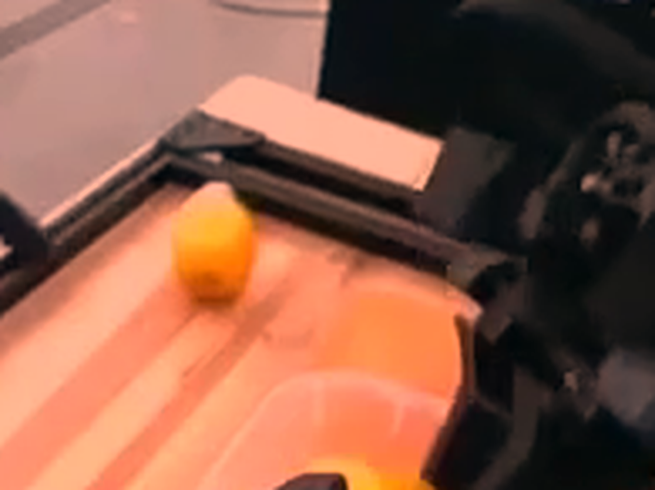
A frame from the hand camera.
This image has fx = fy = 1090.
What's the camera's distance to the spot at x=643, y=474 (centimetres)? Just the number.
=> 32
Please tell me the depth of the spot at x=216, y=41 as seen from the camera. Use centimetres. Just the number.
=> 306
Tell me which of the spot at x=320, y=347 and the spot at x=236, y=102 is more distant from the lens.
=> spot at x=236, y=102
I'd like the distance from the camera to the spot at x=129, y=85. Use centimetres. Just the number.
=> 283
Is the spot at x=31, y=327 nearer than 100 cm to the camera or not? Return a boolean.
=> true
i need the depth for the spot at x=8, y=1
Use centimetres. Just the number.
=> 310
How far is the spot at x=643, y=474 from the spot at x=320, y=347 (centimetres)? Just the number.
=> 42
